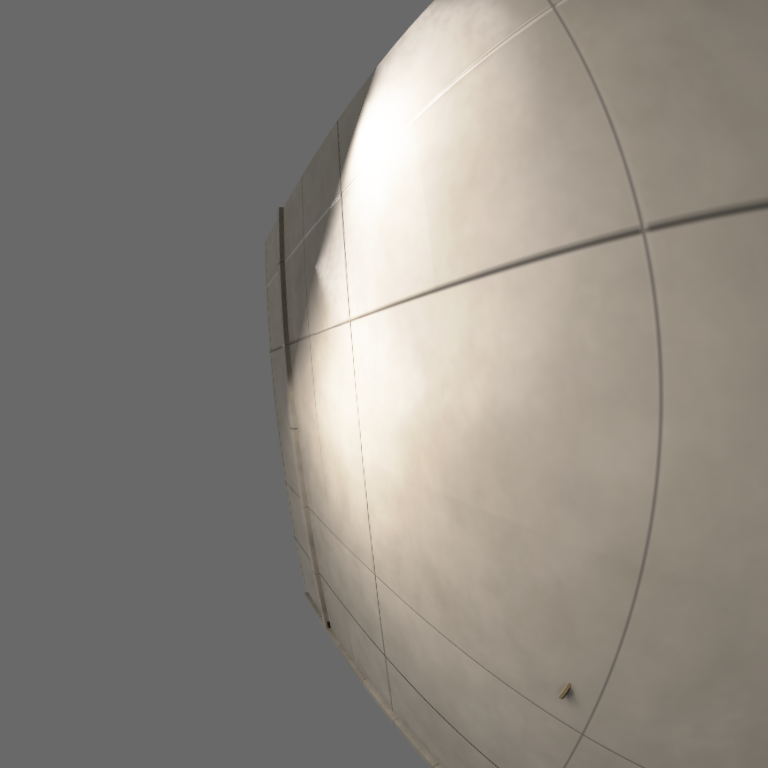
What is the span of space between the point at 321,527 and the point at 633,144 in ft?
5.425

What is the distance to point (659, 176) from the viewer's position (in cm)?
26.3

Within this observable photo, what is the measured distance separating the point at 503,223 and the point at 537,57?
287 millimetres

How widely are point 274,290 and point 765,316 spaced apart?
6.450 feet

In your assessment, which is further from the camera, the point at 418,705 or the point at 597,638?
the point at 418,705

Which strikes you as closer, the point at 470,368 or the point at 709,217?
the point at 709,217

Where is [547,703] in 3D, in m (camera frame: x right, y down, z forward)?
(0.305, 0.596, 0.430)

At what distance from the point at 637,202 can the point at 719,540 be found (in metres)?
0.384

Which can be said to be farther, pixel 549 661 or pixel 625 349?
pixel 549 661

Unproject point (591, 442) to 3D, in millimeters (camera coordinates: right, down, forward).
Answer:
(262, 74, 398)

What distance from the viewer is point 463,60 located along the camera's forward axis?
46.4 centimetres

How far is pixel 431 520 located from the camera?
737 mm

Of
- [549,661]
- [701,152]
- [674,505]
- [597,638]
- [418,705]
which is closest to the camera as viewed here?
[701,152]

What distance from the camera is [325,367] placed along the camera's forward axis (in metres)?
1.221

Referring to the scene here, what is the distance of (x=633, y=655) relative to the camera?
0.309 metres

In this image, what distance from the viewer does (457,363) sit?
2.033 feet

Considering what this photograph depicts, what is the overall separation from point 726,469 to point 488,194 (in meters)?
0.499

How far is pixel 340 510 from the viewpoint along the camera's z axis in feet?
4.120

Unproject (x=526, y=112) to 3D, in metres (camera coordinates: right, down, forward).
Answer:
(0.210, -0.400, 0.393)

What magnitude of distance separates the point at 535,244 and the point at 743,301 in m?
0.287

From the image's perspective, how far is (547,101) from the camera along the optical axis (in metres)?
0.357

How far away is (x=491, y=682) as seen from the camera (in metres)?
0.570

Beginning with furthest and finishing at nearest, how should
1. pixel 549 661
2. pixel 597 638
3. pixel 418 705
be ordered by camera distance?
pixel 418 705, pixel 549 661, pixel 597 638
